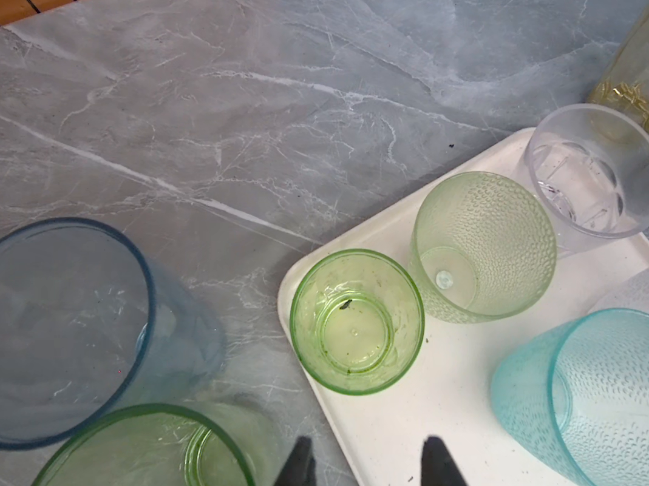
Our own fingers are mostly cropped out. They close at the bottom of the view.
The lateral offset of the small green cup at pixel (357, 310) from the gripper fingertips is 0.6 cm to the left.
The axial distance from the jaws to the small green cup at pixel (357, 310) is 17.9 cm.
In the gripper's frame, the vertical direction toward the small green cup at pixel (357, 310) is down.
